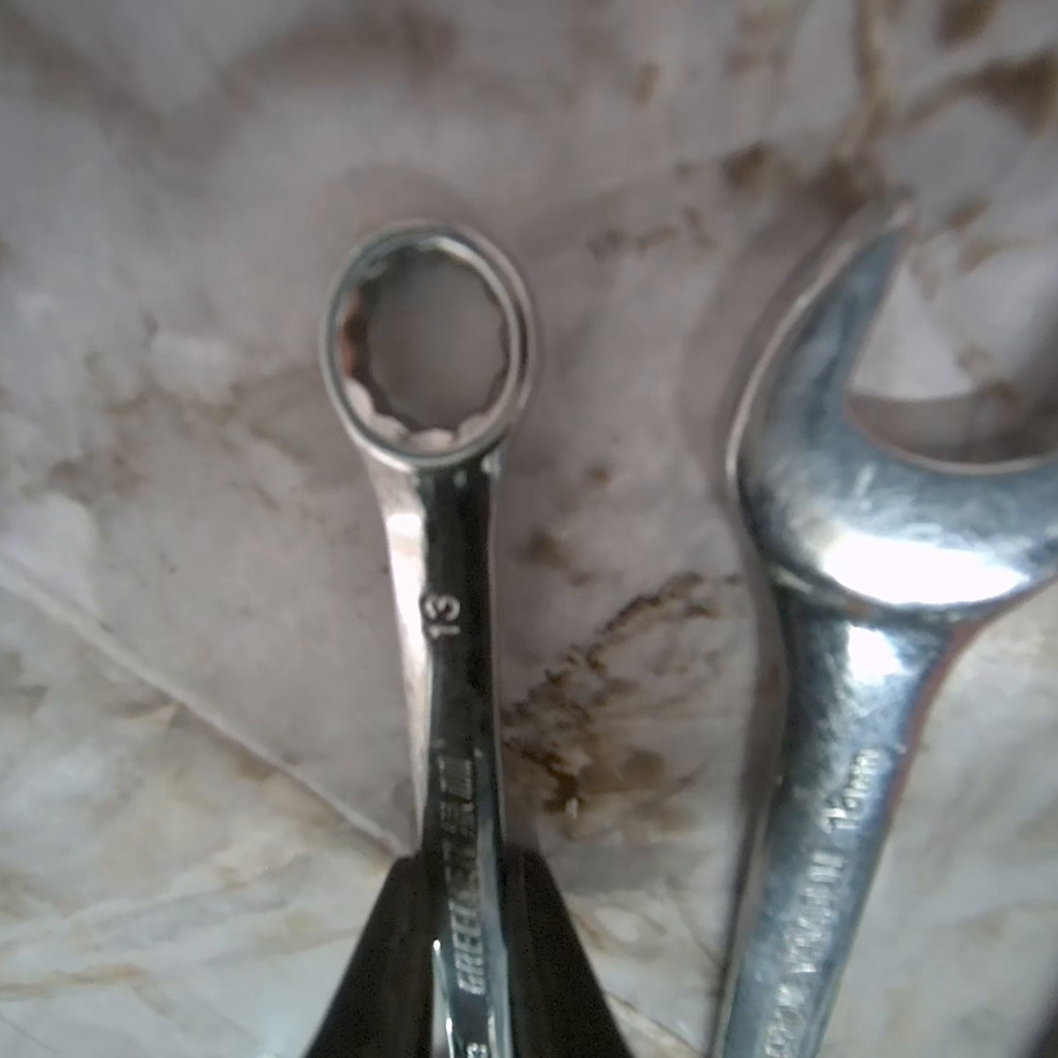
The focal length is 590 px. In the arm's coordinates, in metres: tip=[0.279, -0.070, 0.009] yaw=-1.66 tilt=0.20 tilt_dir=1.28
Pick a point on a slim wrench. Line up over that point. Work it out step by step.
Slim wrench: at (900, 545)
Going straight down, the gripper lands at: (472, 882)
Error right in the image ≈ 0.044 m
Error up in the image ≈ 0.062 m
Image right, in the arm's axes = (cos(yaw), sin(yaw)) = (cos(-1.66), sin(-1.66)) = (-0.089, -0.996)
Image up, in the arm's axes = (-sin(yaw), cos(yaw)) = (0.996, -0.089)
Move = error right × image right + error up × image up = 0.044 × (-0.089, -0.996) + 0.062 × (0.996, -0.089) = (0.058, -0.049) m
Target = tip + move = (0.279, -0.070) + (0.058, -0.049) = (0.337, -0.119) m
Length of the move = √(0.058² + (-0.049)²) = 0.076 m
Already lined up (within 0.02 m)? 0.076 ≥ 0.02, so no
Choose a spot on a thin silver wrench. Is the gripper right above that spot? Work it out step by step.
Thin silver wrench: at (430, 468)
Going straight down, the gripper lands at: (472, 882)
Error right in the image ≈ -0.003 m
Error up in the image ≈ 0.067 m
Image right, in the arm's axes = (cos(yaw), sin(yaw)) = (cos(-1.66), sin(-1.66)) = (-0.089, -0.996)
Image up, in the arm's axes = (-sin(yaw), cos(yaw)) = (0.996, -0.089)
Move = error right × image right + error up × image up = -0.003 × (-0.089, -0.996) + 0.067 × (0.996, -0.089) = (0.067, -0.003) m
Target = tip + move = (0.279, -0.070) + (0.067, -0.003) = (0.346, -0.073) m
Length of the move = √(0.067² + (-0.003)²) = 0.067 m
Lined up (within 0.02 m)? 0.067 ≥ 0.02, so no
